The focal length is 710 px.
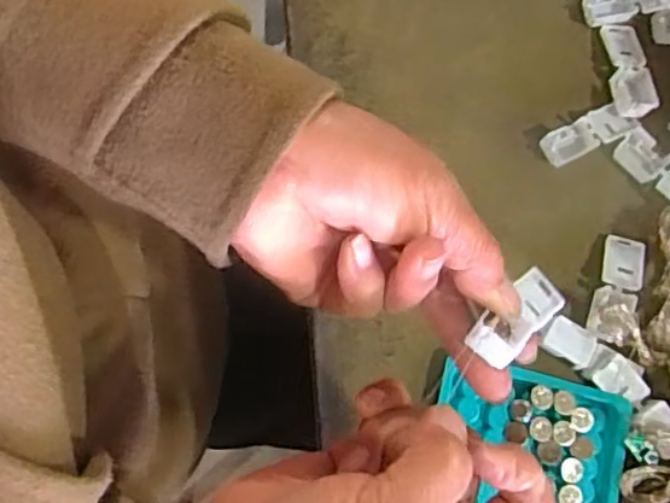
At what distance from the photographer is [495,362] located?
254 millimetres

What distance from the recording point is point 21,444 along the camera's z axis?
199mm

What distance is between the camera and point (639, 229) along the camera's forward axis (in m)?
0.368

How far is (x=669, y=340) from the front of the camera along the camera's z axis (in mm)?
338

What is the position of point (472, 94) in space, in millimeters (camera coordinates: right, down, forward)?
(73, -83, 376)

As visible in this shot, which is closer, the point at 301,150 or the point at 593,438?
the point at 301,150

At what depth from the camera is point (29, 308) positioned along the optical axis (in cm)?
19.6

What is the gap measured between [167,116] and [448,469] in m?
0.145

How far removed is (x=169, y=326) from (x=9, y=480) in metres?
0.252

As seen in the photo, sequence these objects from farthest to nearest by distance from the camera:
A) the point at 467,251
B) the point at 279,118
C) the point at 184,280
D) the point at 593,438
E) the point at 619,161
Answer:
the point at 184,280, the point at 619,161, the point at 593,438, the point at 467,251, the point at 279,118

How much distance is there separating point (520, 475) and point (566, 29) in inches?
10.21

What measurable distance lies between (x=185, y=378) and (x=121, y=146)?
23.7cm

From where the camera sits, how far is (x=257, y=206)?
0.235 m

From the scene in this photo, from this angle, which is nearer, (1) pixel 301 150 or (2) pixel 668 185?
(1) pixel 301 150

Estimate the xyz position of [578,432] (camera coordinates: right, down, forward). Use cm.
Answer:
(11.6, 8.6, 33.8)

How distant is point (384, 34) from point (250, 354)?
24.7cm

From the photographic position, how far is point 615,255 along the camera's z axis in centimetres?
36.3

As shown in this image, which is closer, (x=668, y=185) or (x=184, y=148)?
(x=184, y=148)

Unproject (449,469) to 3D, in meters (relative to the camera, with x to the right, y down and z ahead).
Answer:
(0.036, 0.069, 0.226)

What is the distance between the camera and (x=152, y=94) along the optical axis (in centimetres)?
22.9

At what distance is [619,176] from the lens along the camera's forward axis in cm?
37.5

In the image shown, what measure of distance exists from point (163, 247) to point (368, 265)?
246mm

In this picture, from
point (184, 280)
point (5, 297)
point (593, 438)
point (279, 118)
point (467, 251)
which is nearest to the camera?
point (5, 297)
